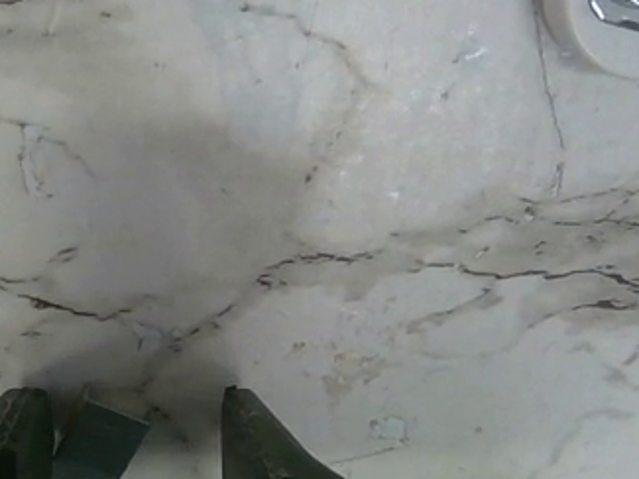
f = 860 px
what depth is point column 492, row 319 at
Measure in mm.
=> 151 mm
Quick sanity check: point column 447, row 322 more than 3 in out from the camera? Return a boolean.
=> true
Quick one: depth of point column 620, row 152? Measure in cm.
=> 14.2 cm
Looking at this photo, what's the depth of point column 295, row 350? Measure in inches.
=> 5.8 in
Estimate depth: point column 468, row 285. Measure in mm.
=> 148 mm
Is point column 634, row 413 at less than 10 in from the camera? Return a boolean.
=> true
